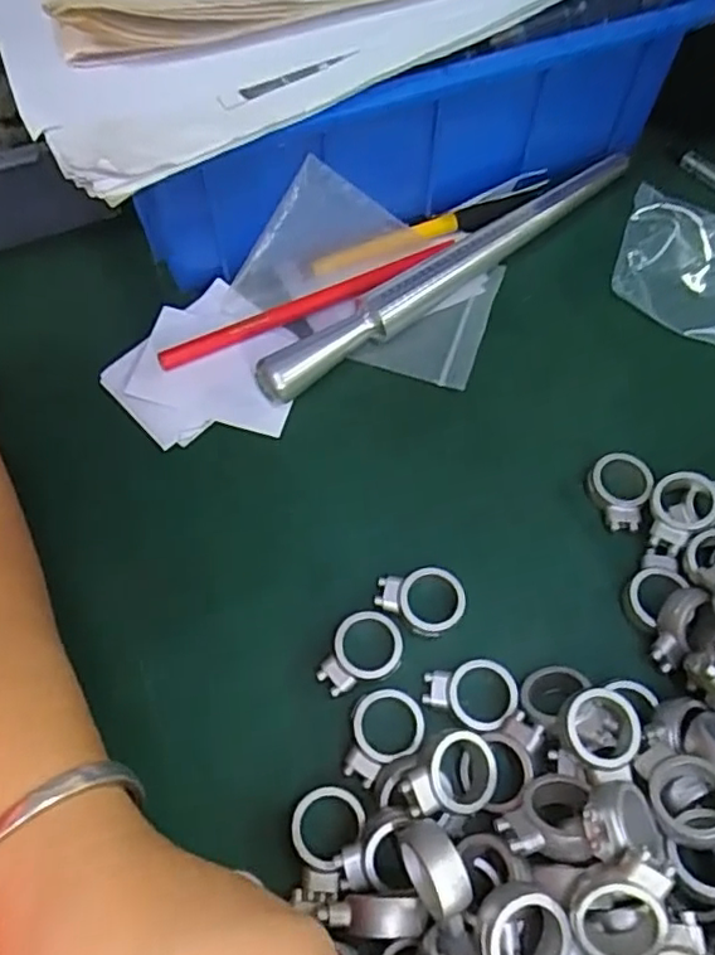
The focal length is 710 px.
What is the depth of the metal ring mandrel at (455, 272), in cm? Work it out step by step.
Opposite edges: (261, 390), (628, 160)
Real size ≈ 21.3 cm
Size in the image = √((628 − 261)² + (390 − 160)²) = 433 px
Distance = focal length × real size / size in the image = 710 × 21.3 / 433 = 34.9 cm
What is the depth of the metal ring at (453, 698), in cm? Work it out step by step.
Opposite edges: (422, 696), (519, 696)
Real size ≈ 3.5 cm
Size in the image = 519 − 422 = 97 px
Distance = focal length × real size / size in the image = 710 × 3.5 / 97 = 25.6 cm
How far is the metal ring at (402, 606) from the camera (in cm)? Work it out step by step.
Opposite edges: (373, 601), (466, 601)
Real size ≈ 3.6 cm
Size in the image = 466 − 373 = 93 px
Distance = focal length × real size / size in the image = 710 × 3.6 / 93 = 27.5 cm
